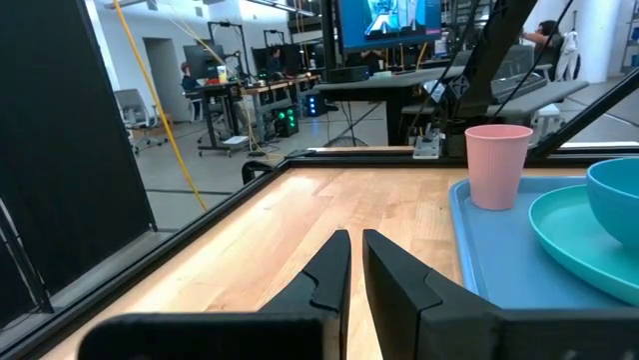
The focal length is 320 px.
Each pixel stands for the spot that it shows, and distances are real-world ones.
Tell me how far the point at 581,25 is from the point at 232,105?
4.91 metres

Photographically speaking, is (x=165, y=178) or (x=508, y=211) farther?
(x=165, y=178)

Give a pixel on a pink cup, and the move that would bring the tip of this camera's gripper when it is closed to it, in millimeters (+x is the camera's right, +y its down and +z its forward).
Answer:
(497, 165), offset (224, -43, 320)

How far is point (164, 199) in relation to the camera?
10.797 ft

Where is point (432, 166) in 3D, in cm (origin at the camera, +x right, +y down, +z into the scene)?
(22.9, -3.4, 66.8)

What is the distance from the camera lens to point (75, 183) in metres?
2.03

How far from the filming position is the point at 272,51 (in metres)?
4.50

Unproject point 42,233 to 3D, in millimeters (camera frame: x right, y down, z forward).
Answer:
(-1614, 290, 1845)

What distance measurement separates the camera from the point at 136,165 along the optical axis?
2504mm

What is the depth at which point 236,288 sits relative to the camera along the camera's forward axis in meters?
0.36

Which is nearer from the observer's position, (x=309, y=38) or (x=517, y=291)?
(x=517, y=291)

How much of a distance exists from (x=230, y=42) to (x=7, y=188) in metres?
4.08

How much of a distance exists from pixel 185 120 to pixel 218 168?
1.82 metres

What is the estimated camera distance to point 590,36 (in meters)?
4.31

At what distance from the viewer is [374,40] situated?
122.0 cm

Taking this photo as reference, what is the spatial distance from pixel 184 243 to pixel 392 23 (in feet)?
3.84

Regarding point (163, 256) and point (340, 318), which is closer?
point (340, 318)

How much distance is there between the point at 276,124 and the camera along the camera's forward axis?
516.8cm
